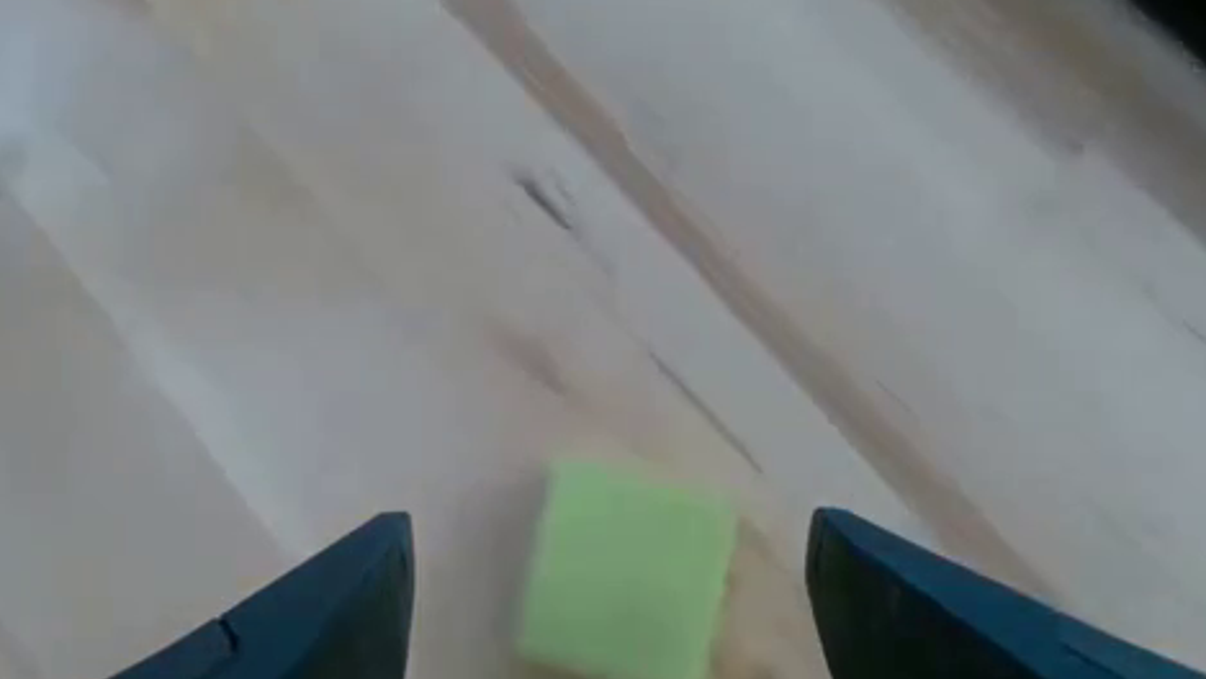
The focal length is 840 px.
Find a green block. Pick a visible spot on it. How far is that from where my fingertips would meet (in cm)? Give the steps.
Where the fingertips would meet: at (622, 545), depth: about 10.9 cm
Green block: at (636, 538), depth: about 13.0 cm
Forward = object depth - fingertip depth = 13.0 - 10.9 = 2.1 cm
Right of the fingertips: about 0.4 cm
Down from the fingertips: about 0.3 cm
Straight-line distance = sqrt(forward^2 + right^2 + down^2) = sqrt(2.1^2 + 0.4^2 + 0.3^2) = 2.2 cm
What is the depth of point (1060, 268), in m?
0.149
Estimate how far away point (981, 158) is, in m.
0.153
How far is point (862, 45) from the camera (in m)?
0.158
